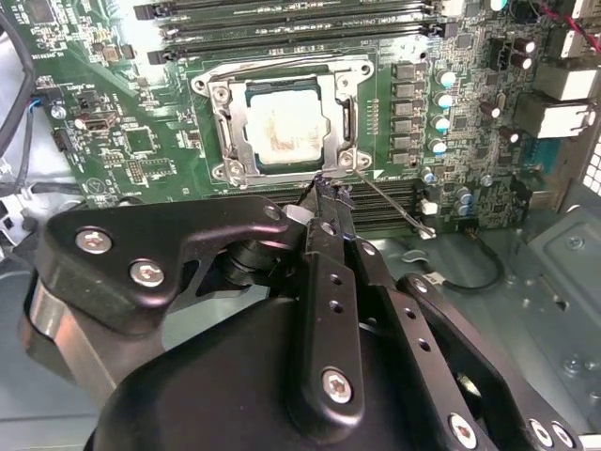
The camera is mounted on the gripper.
When the point at 294,118 and the point at 342,385 are compared by camera distance, the farther is the point at 294,118.
The point at 277,299 has a depth from the camera of 8.8 centimetres.
Seen from the camera, the point at 371,103 lies at a depth of 21.8 centimetres.
The straight-line distance between the point at 135,115 and the point at 458,340 is 20.9 centimetres.
Of the two, the point at 69,52 and the point at 458,340, the farther is the point at 69,52.
The z-distance from the camera to the point at 135,115 is 22.1 centimetres.
From the point at 294,118 to the point at 371,103 it is 4.6 centimetres.
